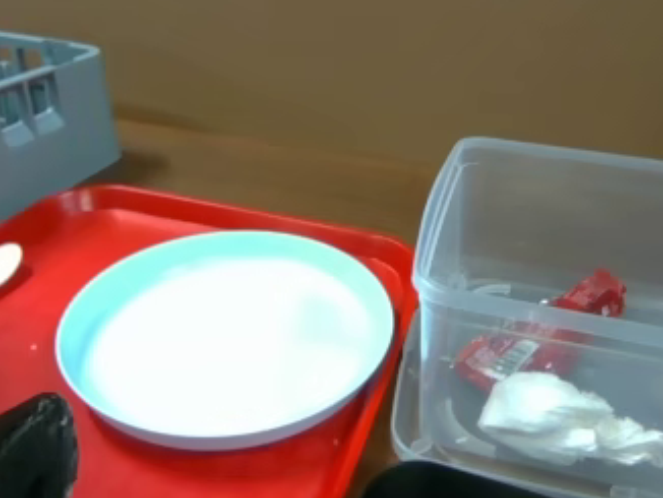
The horizontal offset in the image from the tool tip to the white tissue at (550, 419) is 2.7 in to the right.
Moving straight along its axis, the tool tip reaches the level of the white tissue at (550, 419) after 6.0 in.
